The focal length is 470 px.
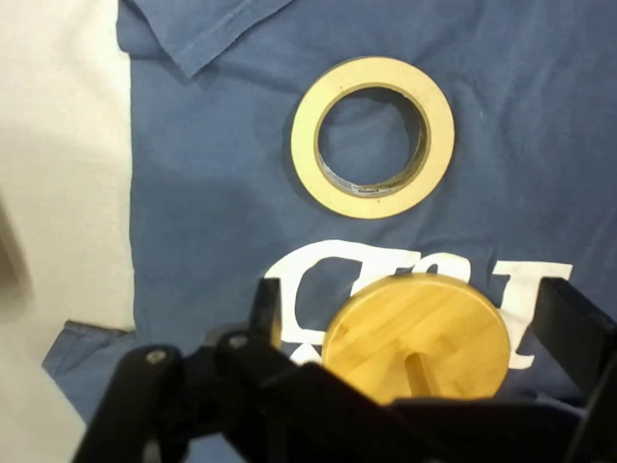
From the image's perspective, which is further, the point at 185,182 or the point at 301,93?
the point at 185,182

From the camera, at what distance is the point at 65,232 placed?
0.40 meters

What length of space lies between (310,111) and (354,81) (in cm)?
3.8

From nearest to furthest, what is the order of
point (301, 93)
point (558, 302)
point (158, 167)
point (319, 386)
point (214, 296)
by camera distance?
point (319, 386) → point (558, 302) → point (301, 93) → point (158, 167) → point (214, 296)

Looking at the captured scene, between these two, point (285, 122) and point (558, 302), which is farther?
point (285, 122)

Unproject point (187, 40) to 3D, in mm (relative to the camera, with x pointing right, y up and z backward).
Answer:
(-79, 126, -312)

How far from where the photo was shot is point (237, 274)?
1.364ft

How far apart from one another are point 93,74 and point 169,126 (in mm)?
65

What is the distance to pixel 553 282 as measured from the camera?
0.15 metres

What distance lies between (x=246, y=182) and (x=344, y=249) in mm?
100

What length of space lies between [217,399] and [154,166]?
0.965ft

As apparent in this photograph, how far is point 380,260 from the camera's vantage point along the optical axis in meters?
0.41

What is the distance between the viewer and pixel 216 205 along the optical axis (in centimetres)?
38.9

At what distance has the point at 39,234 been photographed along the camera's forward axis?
40.5 centimetres

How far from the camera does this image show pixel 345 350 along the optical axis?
43.0 centimetres

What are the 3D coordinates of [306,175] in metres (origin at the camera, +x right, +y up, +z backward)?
(-0.002, 0.043, -0.362)

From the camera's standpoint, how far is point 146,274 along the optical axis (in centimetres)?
41.5
